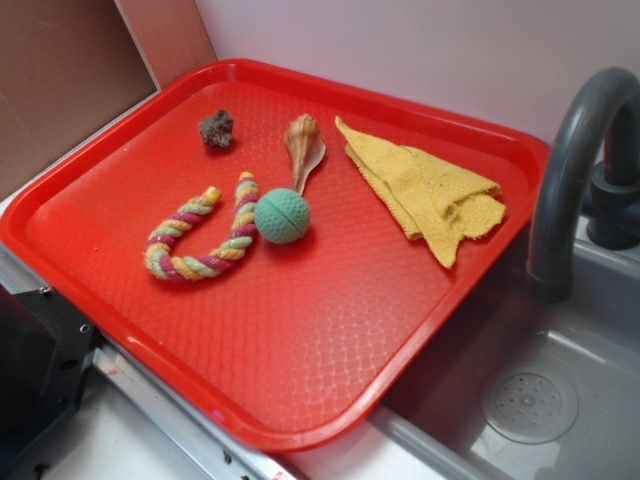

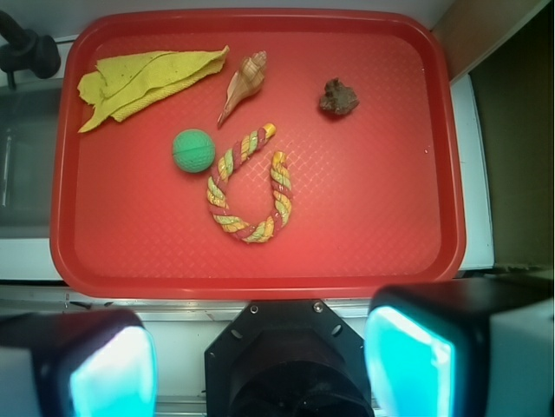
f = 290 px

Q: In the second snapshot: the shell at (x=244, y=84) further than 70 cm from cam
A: no
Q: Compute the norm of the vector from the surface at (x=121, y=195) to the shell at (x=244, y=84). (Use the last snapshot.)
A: 16.6 cm
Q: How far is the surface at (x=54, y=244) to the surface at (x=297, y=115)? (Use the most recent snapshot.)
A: 28.0 cm
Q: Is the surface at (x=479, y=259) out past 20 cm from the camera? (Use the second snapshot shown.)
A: yes
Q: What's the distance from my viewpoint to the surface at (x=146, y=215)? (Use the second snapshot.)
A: 28.9 cm
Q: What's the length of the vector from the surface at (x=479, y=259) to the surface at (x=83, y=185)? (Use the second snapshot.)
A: 43.4 cm
